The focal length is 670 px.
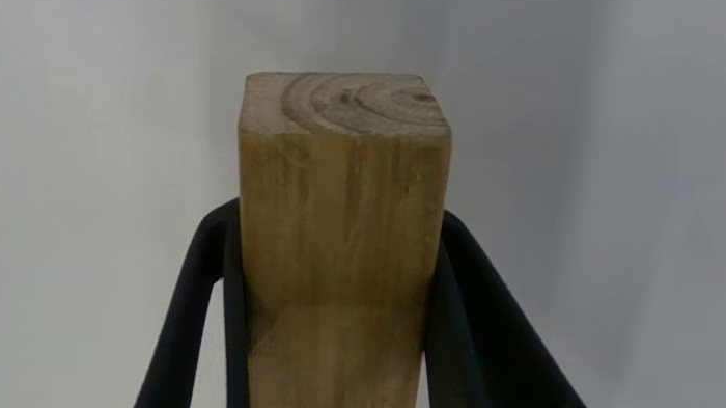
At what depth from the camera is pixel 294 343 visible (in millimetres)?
109

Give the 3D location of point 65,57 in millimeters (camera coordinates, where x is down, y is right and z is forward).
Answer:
(-34, -70, 153)

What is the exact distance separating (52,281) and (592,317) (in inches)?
5.84

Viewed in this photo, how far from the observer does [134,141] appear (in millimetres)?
162

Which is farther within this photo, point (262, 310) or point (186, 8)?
point (186, 8)

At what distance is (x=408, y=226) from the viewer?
3.98 inches

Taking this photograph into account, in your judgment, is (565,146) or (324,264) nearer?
(324,264)

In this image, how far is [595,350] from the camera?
191 mm

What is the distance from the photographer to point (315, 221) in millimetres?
100

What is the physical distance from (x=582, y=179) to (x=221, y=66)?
91mm

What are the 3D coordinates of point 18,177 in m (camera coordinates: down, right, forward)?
(-0.007, -0.089, 0.164)

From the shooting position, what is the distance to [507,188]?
17.0cm

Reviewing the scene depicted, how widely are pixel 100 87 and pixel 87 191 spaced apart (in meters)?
0.028

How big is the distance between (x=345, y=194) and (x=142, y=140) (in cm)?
8.3

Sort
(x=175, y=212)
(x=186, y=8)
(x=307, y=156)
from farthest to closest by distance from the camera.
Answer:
(x=175, y=212) → (x=186, y=8) → (x=307, y=156)

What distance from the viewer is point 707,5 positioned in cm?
15.4

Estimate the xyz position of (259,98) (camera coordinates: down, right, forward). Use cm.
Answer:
(-1.7, -1.7, 10.6)

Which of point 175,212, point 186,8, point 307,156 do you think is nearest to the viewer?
point 307,156

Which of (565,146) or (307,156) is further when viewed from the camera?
(565,146)

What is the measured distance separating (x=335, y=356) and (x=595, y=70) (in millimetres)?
92

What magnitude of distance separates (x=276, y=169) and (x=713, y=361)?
15.4 cm

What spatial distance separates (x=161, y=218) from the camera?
17.0 cm

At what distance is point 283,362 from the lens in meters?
0.111
